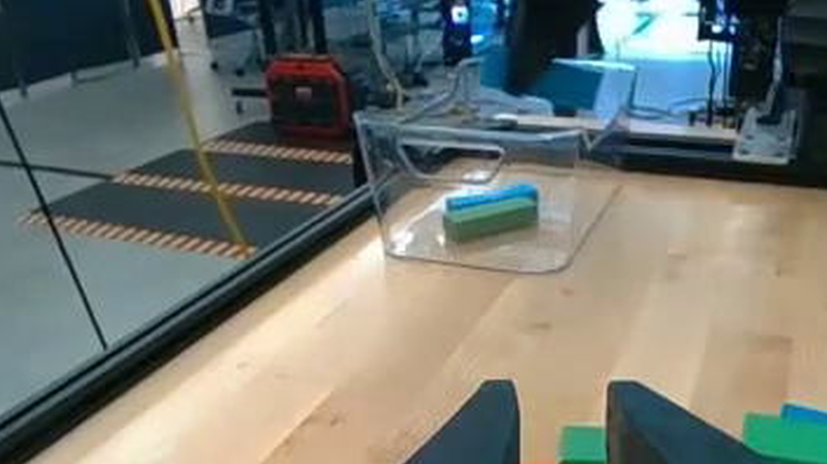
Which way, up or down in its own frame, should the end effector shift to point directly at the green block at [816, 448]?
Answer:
down
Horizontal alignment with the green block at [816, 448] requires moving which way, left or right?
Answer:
right
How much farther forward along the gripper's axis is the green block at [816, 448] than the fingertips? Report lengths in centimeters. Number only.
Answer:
18.2
